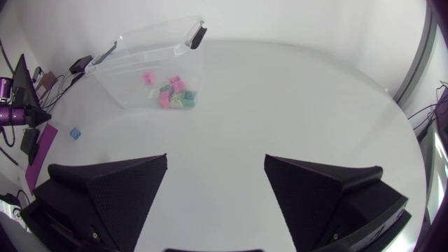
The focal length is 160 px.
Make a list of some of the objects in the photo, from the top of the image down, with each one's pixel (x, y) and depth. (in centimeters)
- clear plastic bin: [160, 65]; 25.8 cm
- pink cube: [148, 78]; 29.2 cm
- pink cube: [179, 87]; 31.6 cm
- teal cube: [187, 100]; 35.5 cm
- pink cube: [164, 103]; 37.1 cm

